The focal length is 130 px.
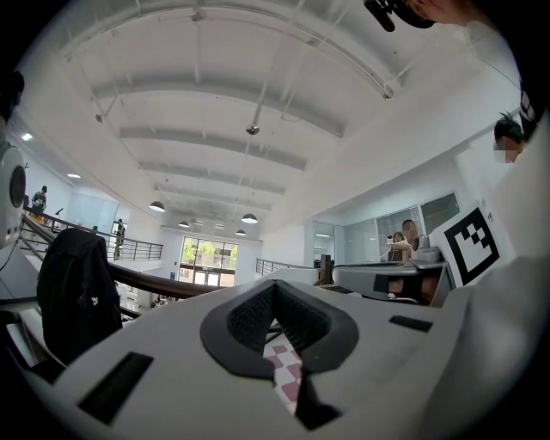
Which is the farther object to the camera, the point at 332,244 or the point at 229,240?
the point at 229,240

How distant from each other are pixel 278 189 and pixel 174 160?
12.582 ft

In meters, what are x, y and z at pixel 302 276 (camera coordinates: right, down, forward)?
(0.543, 1.113, 2.348)

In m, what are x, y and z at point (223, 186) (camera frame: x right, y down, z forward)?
(-1.992, -1.248, 4.818)

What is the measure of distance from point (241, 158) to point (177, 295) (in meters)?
3.69

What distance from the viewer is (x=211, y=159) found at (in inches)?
139.24

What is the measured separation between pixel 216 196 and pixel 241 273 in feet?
13.62

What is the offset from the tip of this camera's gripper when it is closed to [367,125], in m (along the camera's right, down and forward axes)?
(1.625, -1.678, 1.574)

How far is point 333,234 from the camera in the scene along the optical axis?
423.8 cm

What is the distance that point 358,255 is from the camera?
3.62 metres

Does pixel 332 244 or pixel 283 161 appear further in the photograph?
pixel 332 244

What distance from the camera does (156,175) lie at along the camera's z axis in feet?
12.68

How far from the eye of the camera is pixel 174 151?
310.7 centimetres

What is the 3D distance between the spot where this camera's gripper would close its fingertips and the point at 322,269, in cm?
270.4

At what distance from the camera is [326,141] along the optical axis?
8.749ft

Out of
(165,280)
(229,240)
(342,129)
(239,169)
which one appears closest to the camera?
(165,280)

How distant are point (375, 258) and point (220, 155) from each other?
535.4 centimetres

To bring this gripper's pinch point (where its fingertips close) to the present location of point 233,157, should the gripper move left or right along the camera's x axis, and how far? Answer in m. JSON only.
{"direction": "left", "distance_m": 1.183}

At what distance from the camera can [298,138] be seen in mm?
2741

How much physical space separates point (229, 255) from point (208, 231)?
5.611ft

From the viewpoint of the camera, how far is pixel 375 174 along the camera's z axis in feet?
5.14

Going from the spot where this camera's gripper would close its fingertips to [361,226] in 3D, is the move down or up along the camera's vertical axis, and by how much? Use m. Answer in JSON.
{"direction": "down", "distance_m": 0.197}

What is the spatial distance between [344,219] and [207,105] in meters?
4.64

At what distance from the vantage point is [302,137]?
2682mm

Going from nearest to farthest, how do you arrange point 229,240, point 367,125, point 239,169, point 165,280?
point 165,280
point 367,125
point 239,169
point 229,240

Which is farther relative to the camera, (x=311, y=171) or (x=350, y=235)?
(x=350, y=235)

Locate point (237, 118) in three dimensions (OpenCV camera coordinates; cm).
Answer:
(-76.7, -213.3, 229.2)
